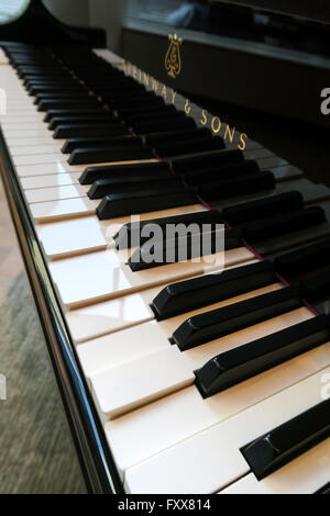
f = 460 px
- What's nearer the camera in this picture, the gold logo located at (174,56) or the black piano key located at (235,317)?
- the black piano key
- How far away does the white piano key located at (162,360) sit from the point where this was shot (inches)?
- roughly 11 in
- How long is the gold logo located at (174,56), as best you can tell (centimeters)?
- roughly 4 cm
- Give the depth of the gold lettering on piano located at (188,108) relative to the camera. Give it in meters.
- roughly 0.46 m
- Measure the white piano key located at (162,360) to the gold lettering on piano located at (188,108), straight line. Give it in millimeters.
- roughly 281 mm
